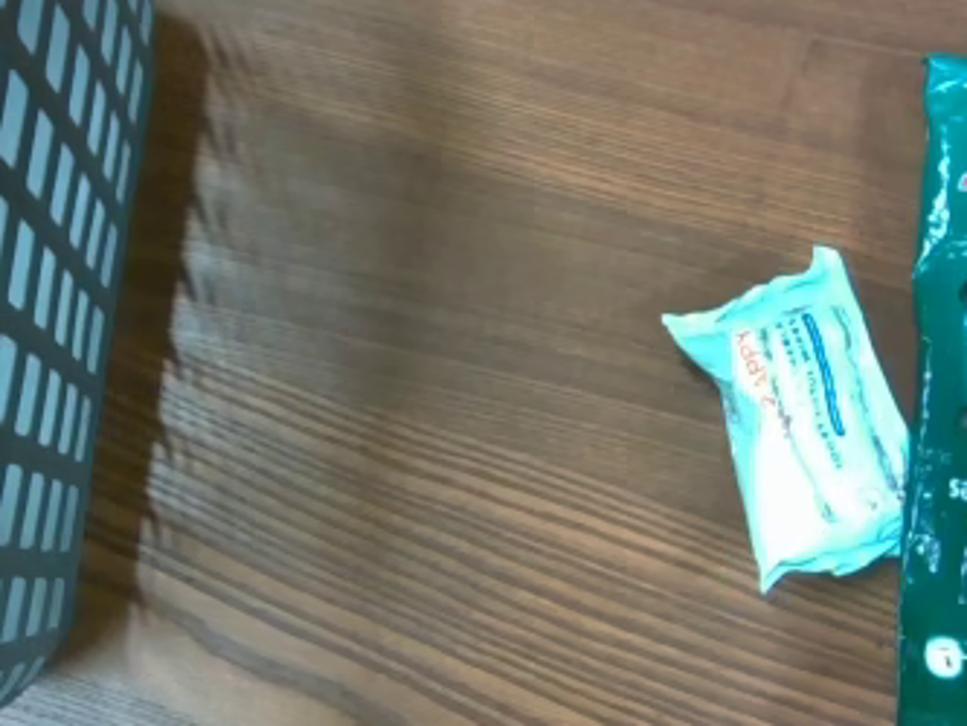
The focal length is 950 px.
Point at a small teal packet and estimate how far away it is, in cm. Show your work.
Location: (776, 347)
Edges: (755, 292), (856, 568)
Size in pixels = sqrt((856 - 755)^2 + (568 - 292)^2) = 294 px
Physical size ≈ 11.4 cm
Distance = focal length * physical size / size in pixels = 950 * 11.4 / 294 = 36.8 cm
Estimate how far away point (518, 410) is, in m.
0.411
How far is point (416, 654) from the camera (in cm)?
40.0
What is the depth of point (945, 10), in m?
0.417
